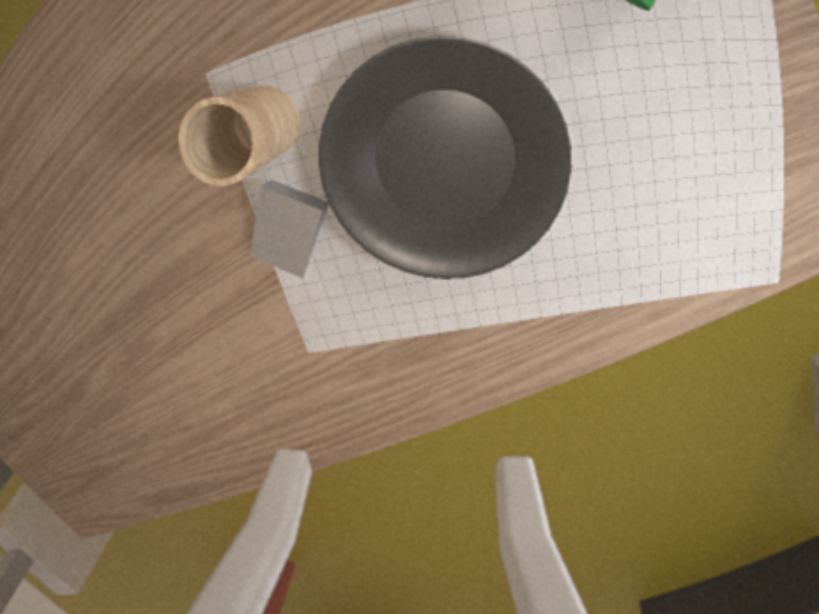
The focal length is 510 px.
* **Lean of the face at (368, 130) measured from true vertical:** 67°
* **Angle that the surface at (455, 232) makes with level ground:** 23°
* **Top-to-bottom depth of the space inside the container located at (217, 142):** 7.6 cm
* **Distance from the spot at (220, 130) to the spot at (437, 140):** 16.2 cm
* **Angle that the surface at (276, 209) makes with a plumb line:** 74°
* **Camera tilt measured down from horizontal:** 60°
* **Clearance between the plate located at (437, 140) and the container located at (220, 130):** 2.3 cm
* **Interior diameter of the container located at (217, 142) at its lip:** 5.1 cm
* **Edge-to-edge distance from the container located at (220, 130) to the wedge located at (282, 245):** 1.7 cm
